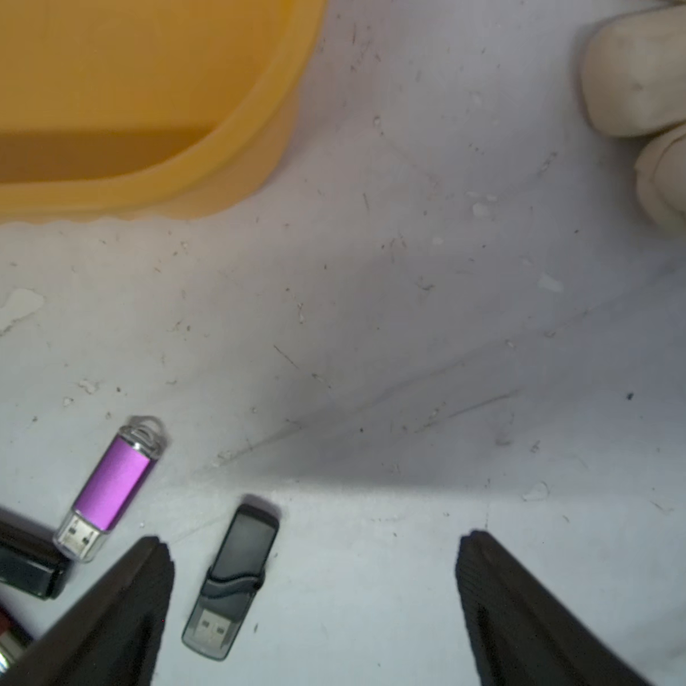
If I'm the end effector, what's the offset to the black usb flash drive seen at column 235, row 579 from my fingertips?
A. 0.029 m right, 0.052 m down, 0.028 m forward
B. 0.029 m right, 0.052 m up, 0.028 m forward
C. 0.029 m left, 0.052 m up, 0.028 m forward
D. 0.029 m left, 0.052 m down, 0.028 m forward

D. 0.029 m left, 0.052 m down, 0.028 m forward

